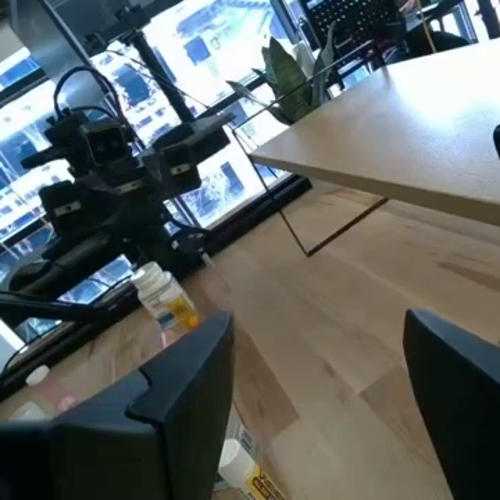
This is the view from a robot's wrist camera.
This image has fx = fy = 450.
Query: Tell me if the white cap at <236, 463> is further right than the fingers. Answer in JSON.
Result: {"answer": false}
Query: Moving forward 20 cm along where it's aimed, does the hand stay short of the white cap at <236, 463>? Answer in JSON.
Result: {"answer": false}
